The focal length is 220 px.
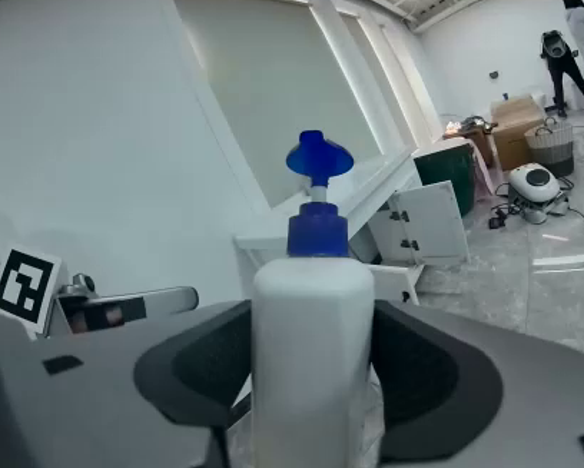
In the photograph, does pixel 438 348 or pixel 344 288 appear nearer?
pixel 438 348

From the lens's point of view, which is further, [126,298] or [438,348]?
[126,298]

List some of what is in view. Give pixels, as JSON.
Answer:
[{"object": "pump bottle", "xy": [312, 392]}]

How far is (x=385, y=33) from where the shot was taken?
7.526ft

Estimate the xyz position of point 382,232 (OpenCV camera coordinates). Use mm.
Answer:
(512, 3, 1167)

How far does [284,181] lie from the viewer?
4.288 feet

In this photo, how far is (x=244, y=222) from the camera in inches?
40.99

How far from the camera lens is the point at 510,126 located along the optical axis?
4.337 ft

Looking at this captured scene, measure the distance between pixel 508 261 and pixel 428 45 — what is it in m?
4.621

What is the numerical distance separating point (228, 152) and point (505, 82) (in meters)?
4.892

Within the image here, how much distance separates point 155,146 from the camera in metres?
0.800

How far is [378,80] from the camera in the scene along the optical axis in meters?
2.032

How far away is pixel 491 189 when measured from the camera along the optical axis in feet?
4.346

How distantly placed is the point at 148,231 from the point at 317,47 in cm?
200.8

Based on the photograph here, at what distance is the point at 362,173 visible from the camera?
1.197 metres

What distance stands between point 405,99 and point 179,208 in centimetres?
301.3

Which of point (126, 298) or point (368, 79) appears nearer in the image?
point (126, 298)

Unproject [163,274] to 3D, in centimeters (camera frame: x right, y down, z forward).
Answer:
(-51.5, 17.4, 83.5)
